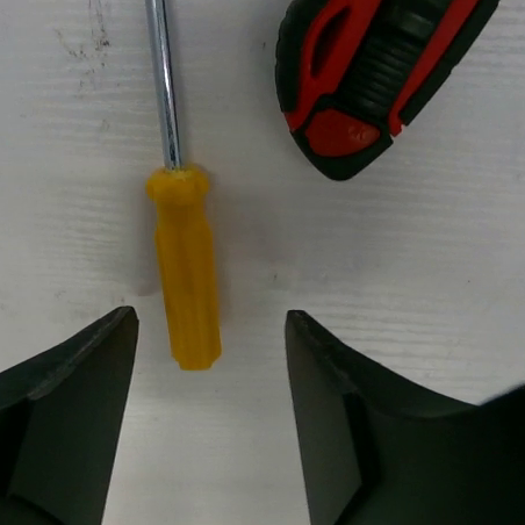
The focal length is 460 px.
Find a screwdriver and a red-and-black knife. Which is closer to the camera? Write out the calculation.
Screwdriver: pixel (178, 186), depth ≈ 12.5 cm
Red-and-black knife: pixel (368, 49), depth ≈ 10.0 cm
Depths: 10.0 < 12.5
Closer to the camera: red-and-black knife
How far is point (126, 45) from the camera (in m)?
0.115
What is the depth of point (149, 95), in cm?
12.1
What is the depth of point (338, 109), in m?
0.108
